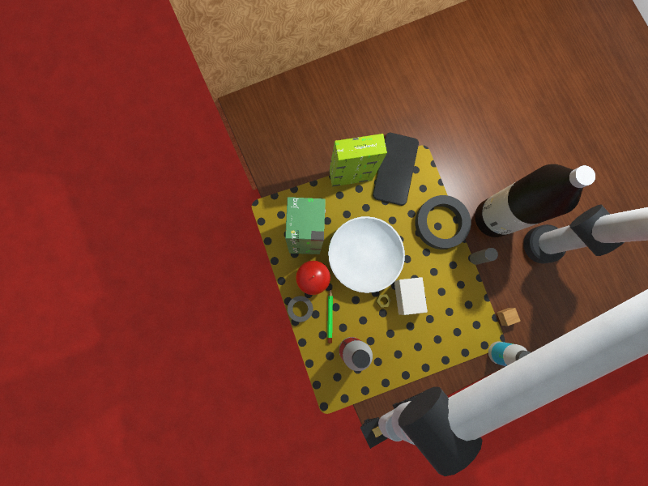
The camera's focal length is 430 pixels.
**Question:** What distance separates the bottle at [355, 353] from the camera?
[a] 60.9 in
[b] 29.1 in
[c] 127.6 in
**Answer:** b

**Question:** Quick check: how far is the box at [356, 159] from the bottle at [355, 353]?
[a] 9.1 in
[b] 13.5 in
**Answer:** b

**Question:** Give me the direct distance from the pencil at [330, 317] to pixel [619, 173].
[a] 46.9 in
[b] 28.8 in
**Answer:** b

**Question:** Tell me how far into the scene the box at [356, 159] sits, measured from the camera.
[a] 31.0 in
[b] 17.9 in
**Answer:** a

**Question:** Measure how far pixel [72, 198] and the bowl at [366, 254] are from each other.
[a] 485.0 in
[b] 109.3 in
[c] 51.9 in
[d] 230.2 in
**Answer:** c

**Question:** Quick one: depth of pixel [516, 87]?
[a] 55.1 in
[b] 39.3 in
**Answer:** b

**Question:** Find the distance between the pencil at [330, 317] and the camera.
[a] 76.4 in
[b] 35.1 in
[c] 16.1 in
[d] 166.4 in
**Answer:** b

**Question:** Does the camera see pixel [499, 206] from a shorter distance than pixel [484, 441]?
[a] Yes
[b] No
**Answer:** a

